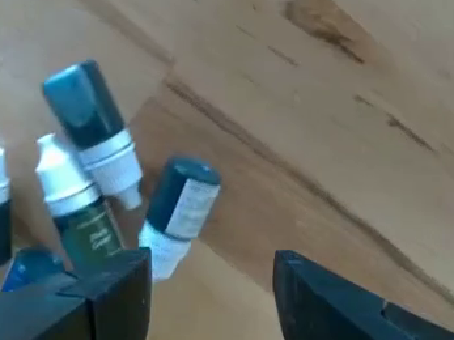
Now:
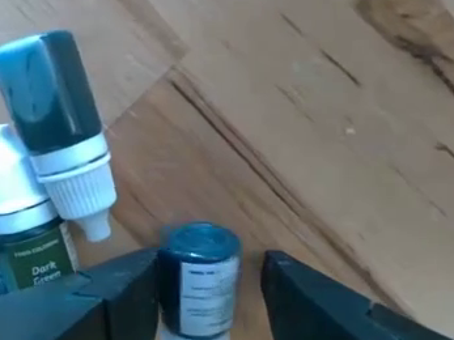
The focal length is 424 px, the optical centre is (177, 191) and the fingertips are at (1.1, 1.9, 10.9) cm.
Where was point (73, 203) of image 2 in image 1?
[114, 181]
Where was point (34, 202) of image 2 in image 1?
[84, 186]
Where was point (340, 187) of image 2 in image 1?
[298, 137]
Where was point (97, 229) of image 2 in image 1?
[131, 199]
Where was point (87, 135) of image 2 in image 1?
[116, 130]
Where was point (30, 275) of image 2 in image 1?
[89, 241]
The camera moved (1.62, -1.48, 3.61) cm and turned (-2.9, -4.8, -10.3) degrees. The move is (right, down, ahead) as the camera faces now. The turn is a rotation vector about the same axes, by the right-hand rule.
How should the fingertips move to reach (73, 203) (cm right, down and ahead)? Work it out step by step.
Match in image 1: (114, 181)
Lens distortion: small
Without the rotation = (114, 181) rotated by (2.9, 4.8, 10.3) degrees = (154, 152)
Parallax in x = 154 - 73 = 81 px
Pixels from centre = 154 - 177 = -23 px
Depth = (focal length · move right - pixels from centre · move ahead) / parallax = (424 · 1.62 - (-23) · 3.61) / 81 = (686.88 - (-83.03)) / 81 = 769.91 / 81 = 9.5 cm
Right of the camera = (x - centre x) · depth / focal length = (73 - 177) · 9.5 / 424 = -2.3 cm
Down from the camera = (y - centre y) · depth / focal length = (203 - 191) · 9.5 / 424 = 0.3 cm
Offset = (right, down, depth) - fingertips = (-2.3, 0.3, 9.5) - (1.1, 1.9, 10.9) = (-3.4, -1.6, -1.4) cm
Between the fingers? no
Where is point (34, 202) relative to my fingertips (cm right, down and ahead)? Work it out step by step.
Match in image 1: (84, 186)
Lens distortion: small
Without the rotation = (84, 186) rotated by (2.9, 4.8, 10.3) degrees = (125, 152)
Parallax in x = 125 - 34 = 91 px
Pixels from centre = 125 - 177 = -52 px
Depth = (focal length · move right - pixels from centre · move ahead) / parallax = (424 · 1.62 - (-52) · 3.61) / 91 = (686.88 - (-187.72)) / 91 = 874.6 / 91 = 9.6 cm
Right of the camera = (x - centre x) · depth / focal length = (34 - 177) · 9.6 / 424 = -3.2 cm
Down from the camera = (y - centre y) · depth / focal length = (202 - 191) · 9.6 / 424 = 0.2 cm
Offset = (right, down, depth) - fingertips = (-3.2, 0.2, 9.6) - (1.1, 1.9, 10.9) = (-4.3, -1.7, -1.3) cm
Between the fingers? no
